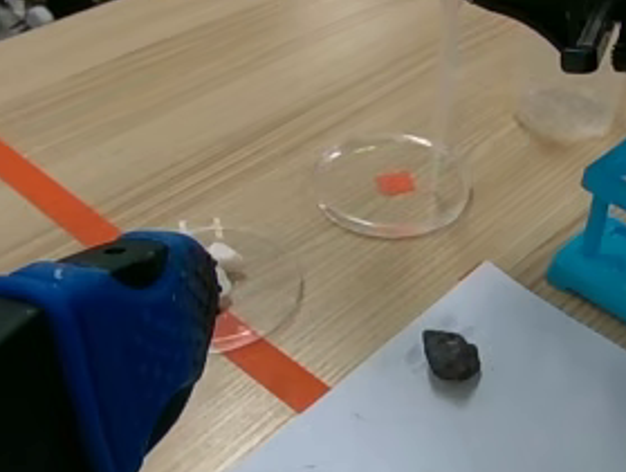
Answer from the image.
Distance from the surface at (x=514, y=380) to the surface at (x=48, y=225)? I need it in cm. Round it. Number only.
26
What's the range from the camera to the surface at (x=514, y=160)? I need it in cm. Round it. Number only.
53
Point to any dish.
(x=393, y=185)
